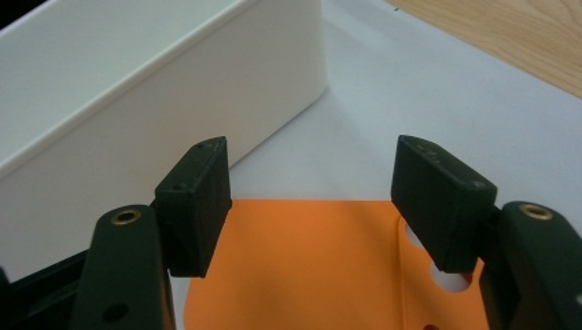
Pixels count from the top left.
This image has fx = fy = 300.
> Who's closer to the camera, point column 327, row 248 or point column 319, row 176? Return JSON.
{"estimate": "point column 327, row 248"}
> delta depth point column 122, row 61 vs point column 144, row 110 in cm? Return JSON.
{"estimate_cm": 6.6}
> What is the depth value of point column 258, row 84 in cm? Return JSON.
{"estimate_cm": 15.7}
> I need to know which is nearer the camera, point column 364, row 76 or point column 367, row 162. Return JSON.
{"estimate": "point column 367, row 162"}
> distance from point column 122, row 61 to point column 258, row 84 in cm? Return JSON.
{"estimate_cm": 10.1}
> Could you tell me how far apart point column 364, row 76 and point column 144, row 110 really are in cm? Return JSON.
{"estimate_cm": 14.8}
